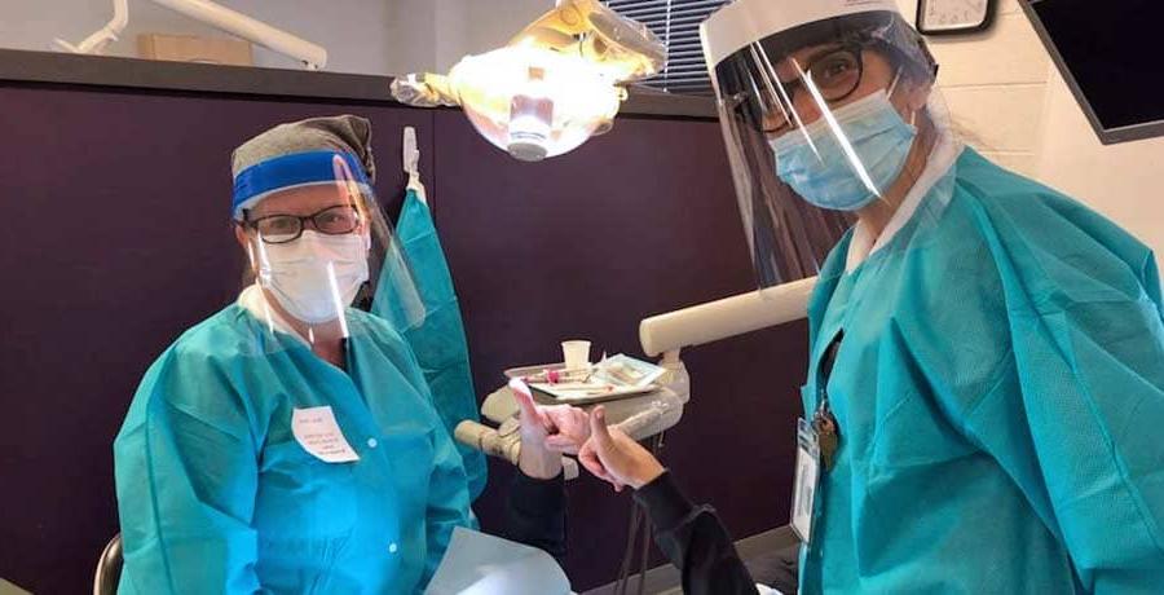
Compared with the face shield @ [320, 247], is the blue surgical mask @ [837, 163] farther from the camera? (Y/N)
N

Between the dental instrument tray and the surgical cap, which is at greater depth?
dental instrument tray

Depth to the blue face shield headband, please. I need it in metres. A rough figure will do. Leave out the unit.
1.4

